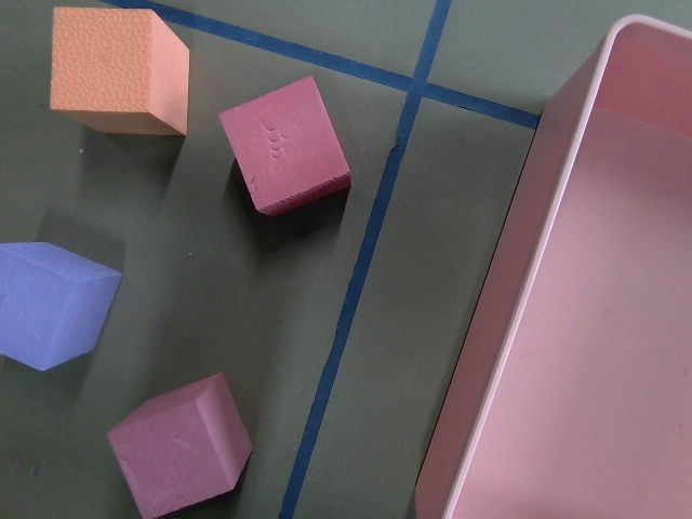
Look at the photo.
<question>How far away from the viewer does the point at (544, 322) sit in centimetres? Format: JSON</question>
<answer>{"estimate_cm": 34.9}</answer>
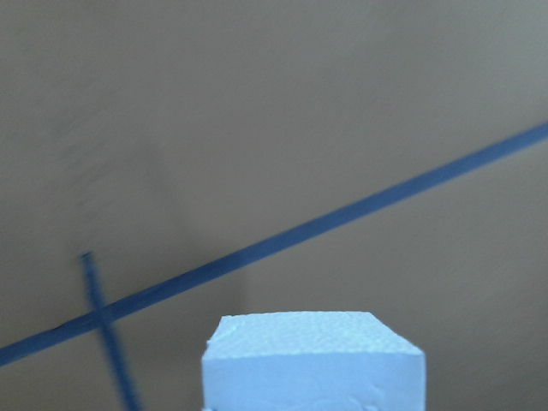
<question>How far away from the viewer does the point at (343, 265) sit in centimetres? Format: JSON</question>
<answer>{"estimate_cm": 23.8}</answer>
